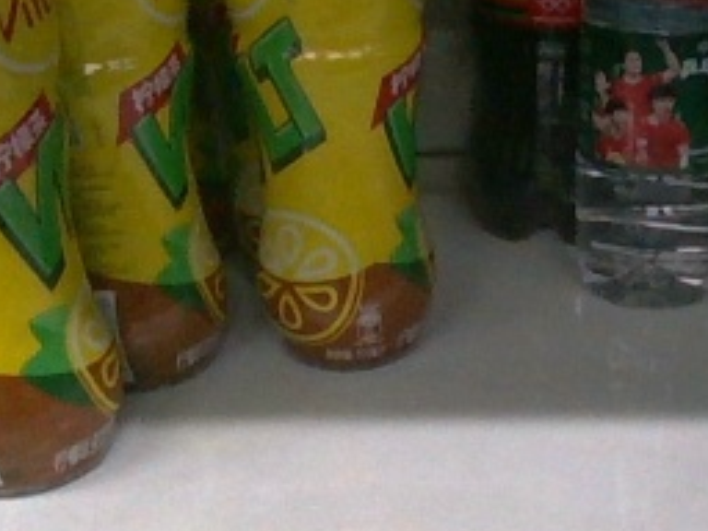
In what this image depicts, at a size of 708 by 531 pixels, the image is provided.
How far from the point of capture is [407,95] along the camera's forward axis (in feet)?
1.283

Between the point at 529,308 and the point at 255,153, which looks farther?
the point at 529,308

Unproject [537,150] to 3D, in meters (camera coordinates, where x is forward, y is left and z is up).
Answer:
(0.500, -0.082, 0.050)

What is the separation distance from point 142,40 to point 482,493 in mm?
178

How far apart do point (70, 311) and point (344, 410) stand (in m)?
0.102

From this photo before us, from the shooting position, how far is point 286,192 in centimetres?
39.7

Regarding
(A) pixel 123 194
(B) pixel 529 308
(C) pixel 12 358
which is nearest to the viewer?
(C) pixel 12 358

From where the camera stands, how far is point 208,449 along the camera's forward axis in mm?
380

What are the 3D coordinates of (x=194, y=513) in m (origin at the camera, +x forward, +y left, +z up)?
(0.347, 0.049, -0.077)

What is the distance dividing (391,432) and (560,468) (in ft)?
0.199

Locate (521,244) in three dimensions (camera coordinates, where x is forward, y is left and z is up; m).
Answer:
(0.527, -0.079, 0.009)

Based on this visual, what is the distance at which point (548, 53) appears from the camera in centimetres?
47.8

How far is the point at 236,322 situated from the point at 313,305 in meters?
0.065

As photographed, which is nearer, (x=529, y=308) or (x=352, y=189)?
(x=352, y=189)

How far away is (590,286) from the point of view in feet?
1.564

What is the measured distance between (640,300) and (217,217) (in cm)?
17.5

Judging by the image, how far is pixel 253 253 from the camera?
17.41 inches

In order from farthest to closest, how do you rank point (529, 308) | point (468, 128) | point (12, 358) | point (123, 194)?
point (468, 128) → point (529, 308) → point (123, 194) → point (12, 358)

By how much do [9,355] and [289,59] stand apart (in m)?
0.126

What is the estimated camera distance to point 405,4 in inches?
14.77

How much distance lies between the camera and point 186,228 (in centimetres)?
40.4

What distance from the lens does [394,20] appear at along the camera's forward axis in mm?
375

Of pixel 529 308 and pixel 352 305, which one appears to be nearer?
pixel 352 305
